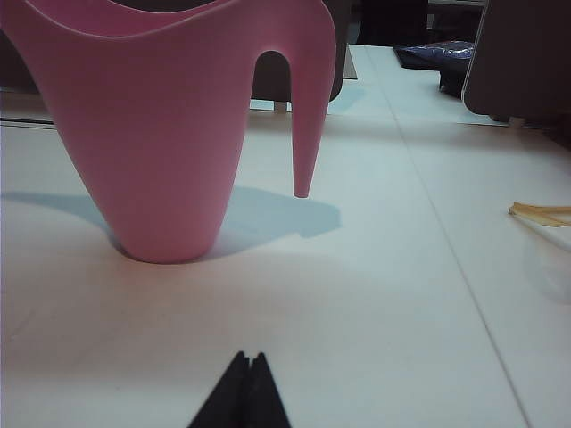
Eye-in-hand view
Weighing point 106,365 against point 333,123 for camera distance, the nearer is point 106,365.
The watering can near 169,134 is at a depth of 27.2 centimeters.
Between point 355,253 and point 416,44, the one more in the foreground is point 355,253.
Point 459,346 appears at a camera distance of 29.1 centimeters.
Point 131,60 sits 24.0 centimeters from the camera.
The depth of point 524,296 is 33.9 centimeters.
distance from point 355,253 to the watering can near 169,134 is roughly 19.8 centimeters
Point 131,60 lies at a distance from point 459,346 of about 28.7 centimeters.
